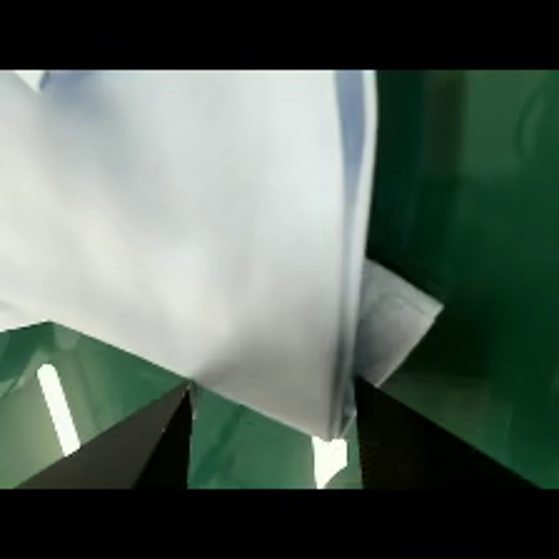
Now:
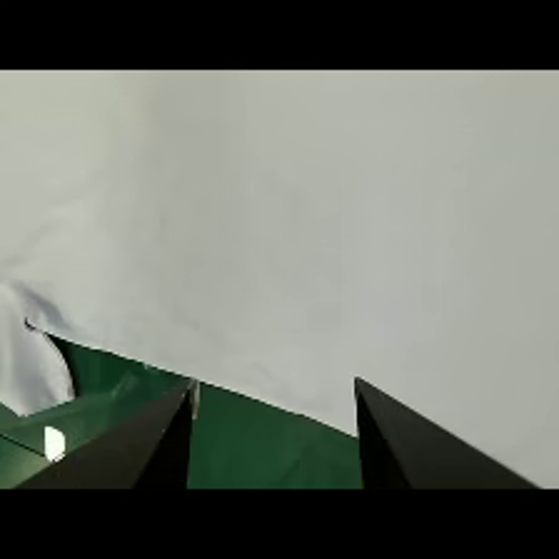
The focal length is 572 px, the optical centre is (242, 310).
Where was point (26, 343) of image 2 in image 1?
out of view
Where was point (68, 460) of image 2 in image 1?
on the gripper
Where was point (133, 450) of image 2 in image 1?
on the gripper
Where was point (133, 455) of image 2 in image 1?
on the gripper
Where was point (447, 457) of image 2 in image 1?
on the gripper
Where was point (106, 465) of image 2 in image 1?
on the gripper
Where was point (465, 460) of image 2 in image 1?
on the gripper
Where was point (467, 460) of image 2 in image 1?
on the gripper
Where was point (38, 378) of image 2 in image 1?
out of view
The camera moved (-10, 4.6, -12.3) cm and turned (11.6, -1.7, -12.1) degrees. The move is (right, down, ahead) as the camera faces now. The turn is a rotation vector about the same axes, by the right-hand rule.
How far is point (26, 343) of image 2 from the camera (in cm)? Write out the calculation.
Match in image 1: out of view, so can't triangulate
Depth ≈ 51.1 cm
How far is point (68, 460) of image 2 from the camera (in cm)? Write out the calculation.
Match in image 1: it moves with the camera, so can't triangulate
Depth ≈ 11.7 cm
